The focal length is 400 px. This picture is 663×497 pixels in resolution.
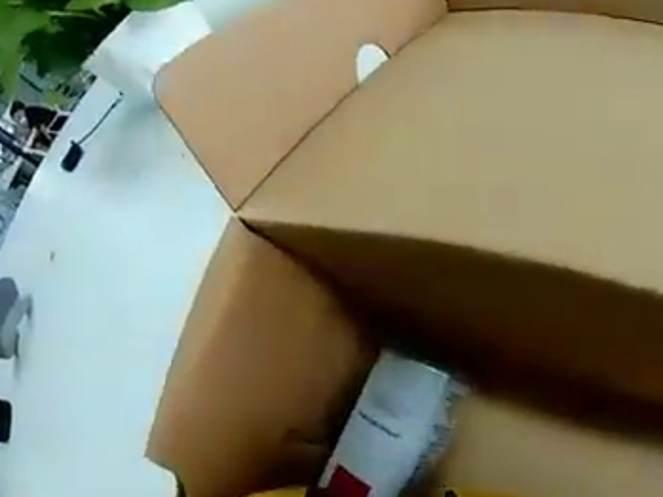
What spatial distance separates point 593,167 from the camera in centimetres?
7.6

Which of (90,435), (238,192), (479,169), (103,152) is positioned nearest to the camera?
(479,169)

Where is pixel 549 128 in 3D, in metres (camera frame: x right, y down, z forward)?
(0.055, -0.033, 0.090)

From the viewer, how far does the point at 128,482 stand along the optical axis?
21.7 cm

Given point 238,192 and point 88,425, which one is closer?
point 238,192

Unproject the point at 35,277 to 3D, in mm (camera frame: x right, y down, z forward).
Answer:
(-478, 25, 516)

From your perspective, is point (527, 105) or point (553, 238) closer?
point (553, 238)

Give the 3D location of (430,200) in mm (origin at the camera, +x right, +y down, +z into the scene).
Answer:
(22, -11, 89)

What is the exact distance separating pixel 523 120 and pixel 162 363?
0.247 m

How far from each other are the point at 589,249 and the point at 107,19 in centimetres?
46.6

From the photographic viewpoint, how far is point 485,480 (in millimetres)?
120

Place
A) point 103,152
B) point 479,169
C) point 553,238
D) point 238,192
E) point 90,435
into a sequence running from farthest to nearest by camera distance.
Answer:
point 103,152 > point 90,435 > point 238,192 > point 479,169 > point 553,238

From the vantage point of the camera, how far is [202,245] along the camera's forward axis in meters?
0.274

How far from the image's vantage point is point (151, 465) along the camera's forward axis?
212 mm

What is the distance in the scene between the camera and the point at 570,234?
0.068m

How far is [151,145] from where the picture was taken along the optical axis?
0.428m

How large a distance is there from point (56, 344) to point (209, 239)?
26.6 centimetres

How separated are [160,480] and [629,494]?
24.8cm

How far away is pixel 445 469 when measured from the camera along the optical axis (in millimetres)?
129

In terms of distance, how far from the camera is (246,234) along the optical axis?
0.115 metres

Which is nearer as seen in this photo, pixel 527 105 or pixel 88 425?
pixel 527 105

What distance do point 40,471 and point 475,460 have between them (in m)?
0.432
